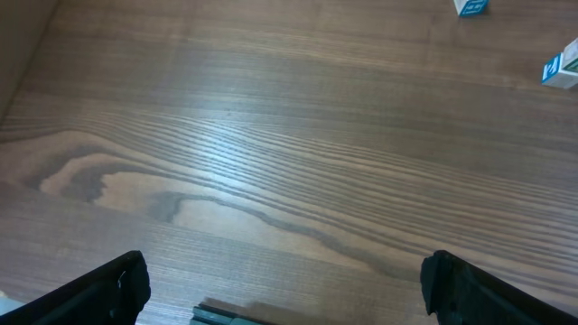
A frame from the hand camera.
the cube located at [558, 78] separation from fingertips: 44 centimetres
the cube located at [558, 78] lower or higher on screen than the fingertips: higher
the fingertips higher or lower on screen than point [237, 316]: higher
